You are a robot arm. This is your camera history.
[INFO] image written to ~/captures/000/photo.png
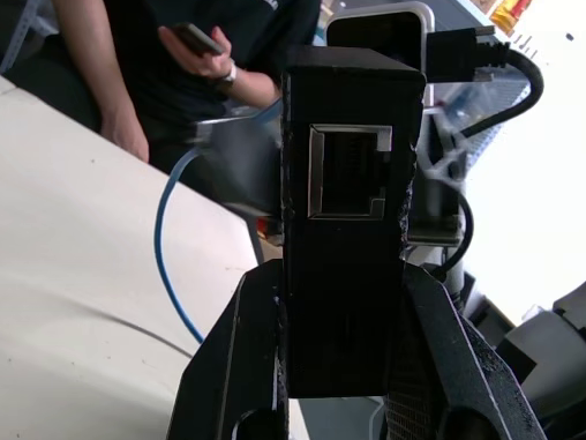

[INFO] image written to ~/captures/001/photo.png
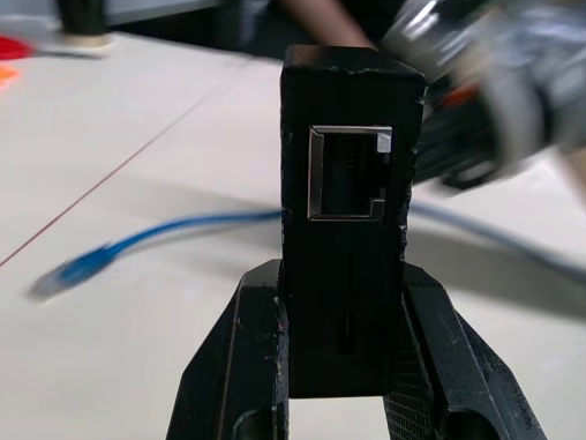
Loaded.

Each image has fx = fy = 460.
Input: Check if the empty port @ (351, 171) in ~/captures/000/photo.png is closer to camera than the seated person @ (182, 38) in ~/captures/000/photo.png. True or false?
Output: true
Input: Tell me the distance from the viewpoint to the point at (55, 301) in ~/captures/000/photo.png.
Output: 0.322 m
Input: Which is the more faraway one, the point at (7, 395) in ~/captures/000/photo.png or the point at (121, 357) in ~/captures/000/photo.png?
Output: the point at (121, 357) in ~/captures/000/photo.png
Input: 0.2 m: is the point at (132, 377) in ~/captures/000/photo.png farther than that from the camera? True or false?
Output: true
